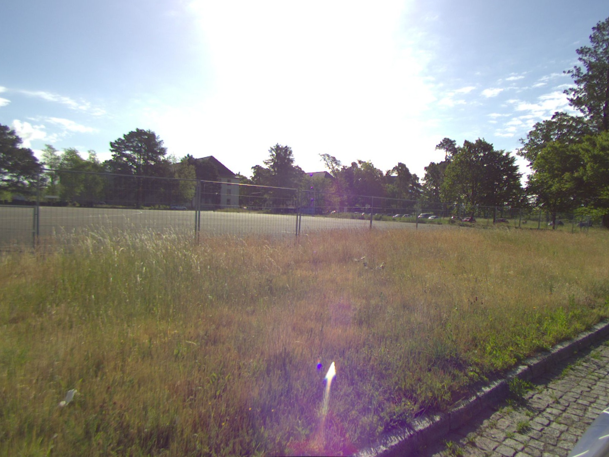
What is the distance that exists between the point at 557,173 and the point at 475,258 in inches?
1699

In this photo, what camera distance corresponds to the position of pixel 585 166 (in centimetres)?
3710

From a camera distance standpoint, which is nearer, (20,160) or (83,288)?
(83,288)

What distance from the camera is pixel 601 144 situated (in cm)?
3795

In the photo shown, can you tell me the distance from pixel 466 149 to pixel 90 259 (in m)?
52.9

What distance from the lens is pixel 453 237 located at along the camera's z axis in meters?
10.3

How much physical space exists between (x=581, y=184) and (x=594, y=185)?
1580 millimetres

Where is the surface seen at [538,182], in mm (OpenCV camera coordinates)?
(27660, -5244, 44070)

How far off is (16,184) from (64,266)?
93342mm

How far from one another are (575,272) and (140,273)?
331 inches

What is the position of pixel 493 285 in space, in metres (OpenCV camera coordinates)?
(3.09, 0.89, 6.14)

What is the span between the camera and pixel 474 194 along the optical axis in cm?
4895

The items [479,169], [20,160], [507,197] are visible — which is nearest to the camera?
[507,197]

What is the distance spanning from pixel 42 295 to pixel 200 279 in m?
1.92

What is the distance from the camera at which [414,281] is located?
247 inches

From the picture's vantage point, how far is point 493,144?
5013 cm

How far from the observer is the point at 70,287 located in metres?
4.70

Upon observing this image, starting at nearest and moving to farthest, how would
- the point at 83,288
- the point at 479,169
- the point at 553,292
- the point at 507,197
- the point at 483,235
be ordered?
1. the point at 83,288
2. the point at 553,292
3. the point at 483,235
4. the point at 507,197
5. the point at 479,169

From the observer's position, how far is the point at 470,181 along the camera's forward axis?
53559mm

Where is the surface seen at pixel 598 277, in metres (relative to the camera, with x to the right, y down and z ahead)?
(6.01, 0.96, 7.63)

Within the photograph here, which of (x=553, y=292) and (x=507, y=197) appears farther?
(x=507, y=197)

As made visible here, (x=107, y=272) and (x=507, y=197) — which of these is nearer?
(x=107, y=272)

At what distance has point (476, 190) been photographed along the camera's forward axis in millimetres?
49440
